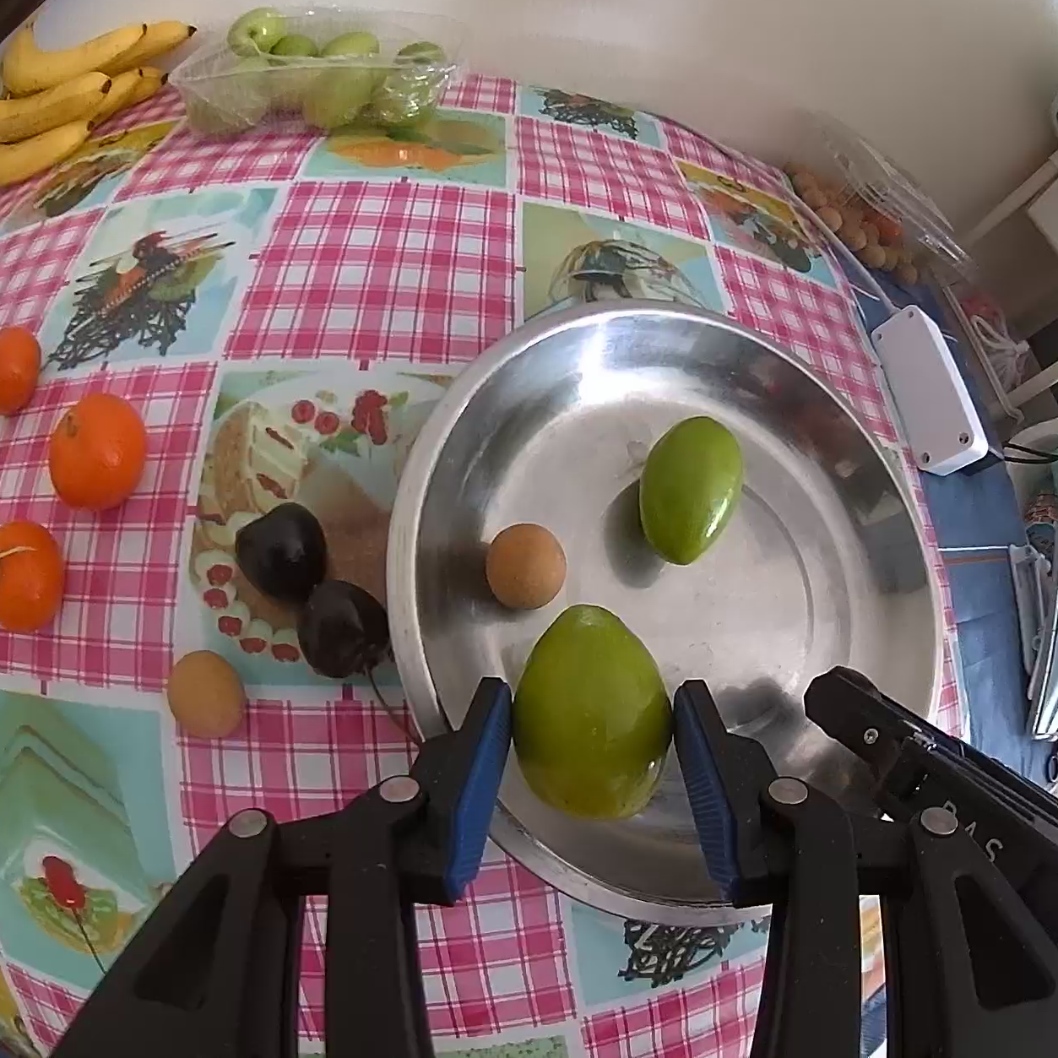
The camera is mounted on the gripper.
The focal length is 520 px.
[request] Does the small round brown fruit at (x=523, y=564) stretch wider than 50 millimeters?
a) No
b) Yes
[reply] a) No
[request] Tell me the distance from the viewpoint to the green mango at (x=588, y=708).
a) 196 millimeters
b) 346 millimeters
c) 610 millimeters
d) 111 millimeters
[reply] d) 111 millimeters
